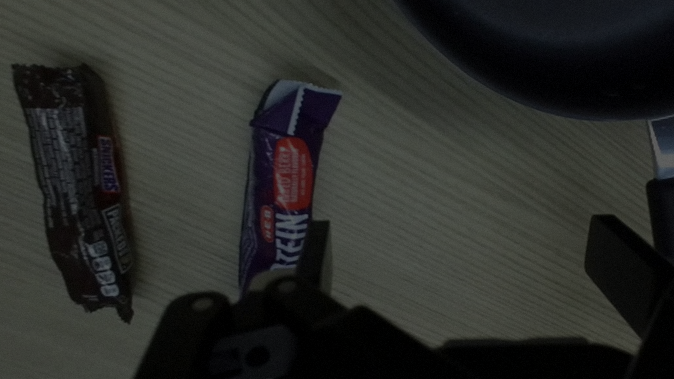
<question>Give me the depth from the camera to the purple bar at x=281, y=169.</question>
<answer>Approx. 23.6 cm</answer>
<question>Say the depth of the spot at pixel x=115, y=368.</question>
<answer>Approx. 30.9 cm</answer>
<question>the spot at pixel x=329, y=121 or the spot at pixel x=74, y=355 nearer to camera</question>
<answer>The spot at pixel x=329, y=121</answer>
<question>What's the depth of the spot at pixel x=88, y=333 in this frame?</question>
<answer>Approx. 29.8 cm</answer>
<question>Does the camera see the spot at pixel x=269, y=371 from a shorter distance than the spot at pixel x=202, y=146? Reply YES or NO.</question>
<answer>YES</answer>
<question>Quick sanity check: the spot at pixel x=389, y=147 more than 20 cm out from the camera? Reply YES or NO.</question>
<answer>YES</answer>
